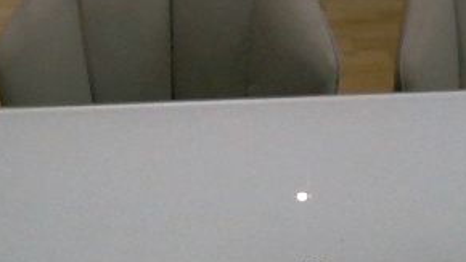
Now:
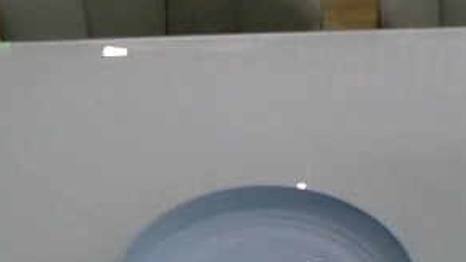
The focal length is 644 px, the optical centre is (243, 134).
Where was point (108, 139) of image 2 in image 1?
[114, 235]
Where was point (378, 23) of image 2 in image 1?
[396, 80]
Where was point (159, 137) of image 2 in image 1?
[170, 233]
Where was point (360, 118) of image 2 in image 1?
[386, 209]
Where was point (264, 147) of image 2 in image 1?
[283, 247]
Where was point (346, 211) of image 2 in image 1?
out of view
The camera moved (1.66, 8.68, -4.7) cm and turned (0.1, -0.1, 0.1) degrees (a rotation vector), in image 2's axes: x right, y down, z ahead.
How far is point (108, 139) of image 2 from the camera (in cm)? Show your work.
In image 1: (114, 235)
Lens distortion: small
Without the rotation = (114, 235) rotated by (-0.1, 0.1, -0.1) degrees = (115, 236)
Disparity in y = 236 - 139 = 97 px
Pixels from centre = 236 - 134 = 102 px
Depth = (focal length * move down - pixels from centre * move ahead) / disparity = (644 * 8.68 - 102 * (-4.7)) / 97 = (5589.92 - (-479.4)) / 97 = 6069.32 / 97 = 62.6 cm
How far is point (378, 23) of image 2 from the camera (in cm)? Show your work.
In image 1: (396, 80)
Lens distortion: small
Without the rotation = (396, 80) rotated by (-0.1, 0.1, -0.1) degrees = (397, 81)
Disparity in y = 81 - 23 = 58 px
Pixels from centre = 81 - 134 = -53 px
Depth = (focal length * move down - pixels from centre * move ahead) / disparity = (644 * 8.68 - (-53) * (-4.7)) / 58 = (5589.92 - 249.1) / 58 = 5340.82 / 58 = 92.1 cm
